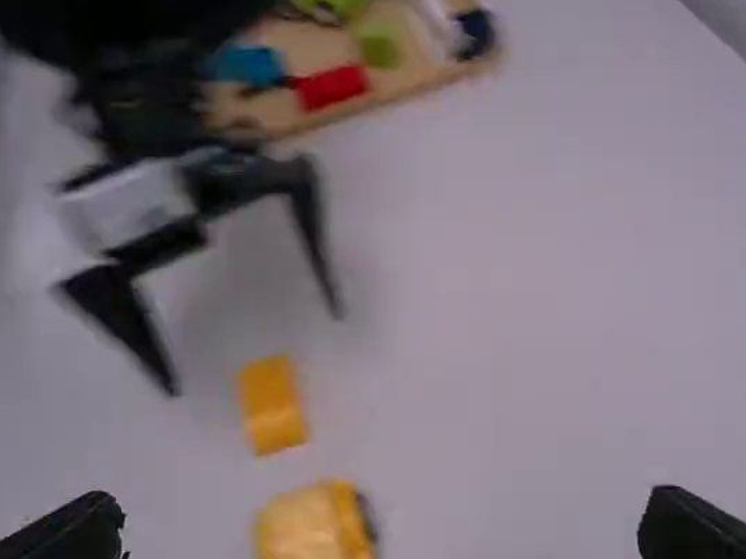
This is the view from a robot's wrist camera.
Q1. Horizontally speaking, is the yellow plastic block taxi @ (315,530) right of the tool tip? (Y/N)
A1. N

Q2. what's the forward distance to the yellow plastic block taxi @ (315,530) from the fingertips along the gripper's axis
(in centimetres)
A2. about 12.6 cm

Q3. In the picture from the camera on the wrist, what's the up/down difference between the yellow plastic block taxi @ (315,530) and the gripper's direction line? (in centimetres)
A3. down by 13.8 cm

